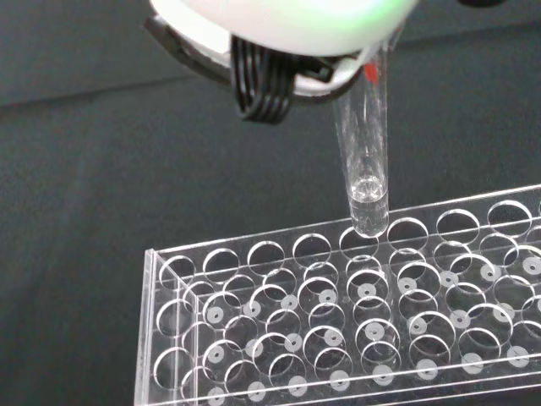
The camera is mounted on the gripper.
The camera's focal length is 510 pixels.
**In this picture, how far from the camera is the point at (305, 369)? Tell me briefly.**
About 11.7in.

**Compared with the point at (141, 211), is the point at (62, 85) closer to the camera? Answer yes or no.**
no

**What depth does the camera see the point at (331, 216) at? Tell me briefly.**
13.7in, roughly.

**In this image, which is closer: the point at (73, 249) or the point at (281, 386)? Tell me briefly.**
I'd say the point at (281, 386).

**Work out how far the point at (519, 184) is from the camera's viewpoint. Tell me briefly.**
13.1in or so.

